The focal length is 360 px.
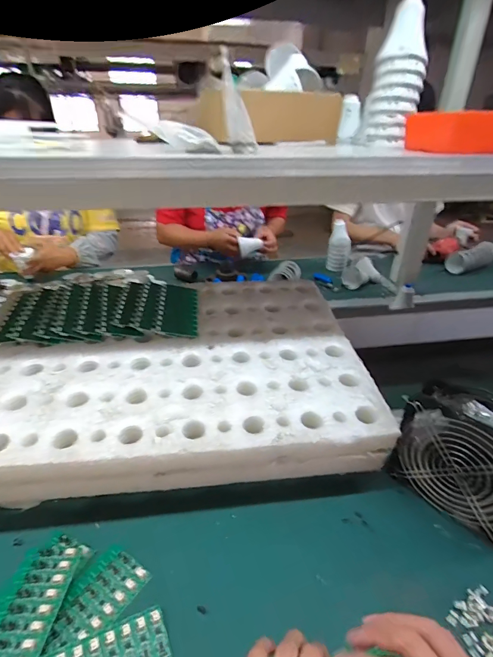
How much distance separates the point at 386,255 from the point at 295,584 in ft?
3.92

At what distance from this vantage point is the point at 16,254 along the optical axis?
1.10 metres

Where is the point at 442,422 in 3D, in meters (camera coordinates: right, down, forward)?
(0.229, 0.110, 0.423)

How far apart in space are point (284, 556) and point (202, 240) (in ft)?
3.19

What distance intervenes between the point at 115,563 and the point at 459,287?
1.28 m

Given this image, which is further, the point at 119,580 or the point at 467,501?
the point at 467,501

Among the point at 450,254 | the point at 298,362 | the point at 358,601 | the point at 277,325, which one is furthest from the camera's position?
the point at 450,254

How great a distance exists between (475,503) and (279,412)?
0.815 feet

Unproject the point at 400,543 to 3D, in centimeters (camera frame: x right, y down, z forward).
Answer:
(18.6, 25.9, 43.1)

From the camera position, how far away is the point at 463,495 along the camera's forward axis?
42.5 cm

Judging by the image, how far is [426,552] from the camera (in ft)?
1.39

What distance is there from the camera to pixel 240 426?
16.63 inches

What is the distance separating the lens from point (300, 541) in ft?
1.47

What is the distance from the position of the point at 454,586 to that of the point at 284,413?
26.1 centimetres

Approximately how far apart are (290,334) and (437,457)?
255 mm

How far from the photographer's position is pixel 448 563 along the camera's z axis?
1.351 feet

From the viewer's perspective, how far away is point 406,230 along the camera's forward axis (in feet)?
3.26

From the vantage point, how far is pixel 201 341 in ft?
1.78

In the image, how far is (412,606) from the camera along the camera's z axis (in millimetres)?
384

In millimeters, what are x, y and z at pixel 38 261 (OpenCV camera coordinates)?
(-644, -206, 1122)

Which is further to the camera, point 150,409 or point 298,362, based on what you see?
point 298,362

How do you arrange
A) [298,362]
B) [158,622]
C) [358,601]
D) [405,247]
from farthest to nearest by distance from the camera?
[405,247] > [298,362] > [358,601] > [158,622]

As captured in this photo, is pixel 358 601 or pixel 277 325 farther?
pixel 277 325
